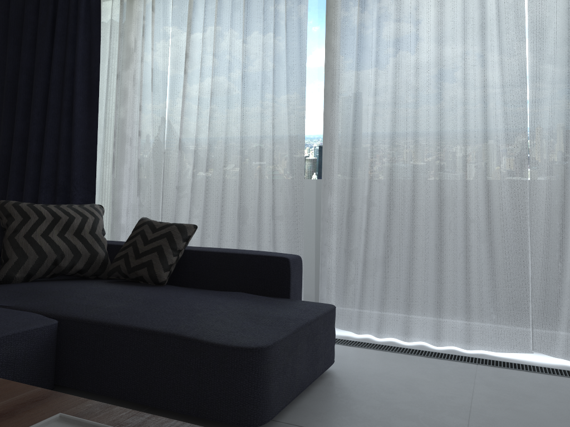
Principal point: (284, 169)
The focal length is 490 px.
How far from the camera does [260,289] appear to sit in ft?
8.23

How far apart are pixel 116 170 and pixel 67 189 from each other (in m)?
0.51

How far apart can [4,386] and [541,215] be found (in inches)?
97.7

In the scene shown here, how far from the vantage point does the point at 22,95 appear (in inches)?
163

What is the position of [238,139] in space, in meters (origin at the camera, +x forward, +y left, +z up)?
(3.43, 0.32, 0.21)

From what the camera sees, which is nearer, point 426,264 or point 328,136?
point 426,264

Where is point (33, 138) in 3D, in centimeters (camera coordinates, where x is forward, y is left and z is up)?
(402, 206, 25)

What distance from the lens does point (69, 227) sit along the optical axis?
275 cm

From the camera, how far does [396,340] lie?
284 centimetres

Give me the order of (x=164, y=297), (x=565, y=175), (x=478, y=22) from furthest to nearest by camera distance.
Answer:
(x=478, y=22) → (x=565, y=175) → (x=164, y=297)

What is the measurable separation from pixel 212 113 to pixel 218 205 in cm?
65

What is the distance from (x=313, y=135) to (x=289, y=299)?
126cm

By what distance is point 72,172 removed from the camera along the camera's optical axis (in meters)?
3.84

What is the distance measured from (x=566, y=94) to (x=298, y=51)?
1.60 metres

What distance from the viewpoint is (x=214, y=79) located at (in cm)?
345

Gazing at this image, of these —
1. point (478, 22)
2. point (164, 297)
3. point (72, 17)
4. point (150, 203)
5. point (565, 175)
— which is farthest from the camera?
point (72, 17)

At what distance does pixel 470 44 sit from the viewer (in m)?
2.79

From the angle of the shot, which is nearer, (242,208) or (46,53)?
(242,208)

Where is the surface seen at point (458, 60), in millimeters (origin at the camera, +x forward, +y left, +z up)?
(2819, -997, 625)

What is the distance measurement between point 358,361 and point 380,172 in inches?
43.0

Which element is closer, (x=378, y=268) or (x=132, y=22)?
(x=378, y=268)

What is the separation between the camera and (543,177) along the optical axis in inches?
102

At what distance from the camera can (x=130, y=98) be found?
151 inches
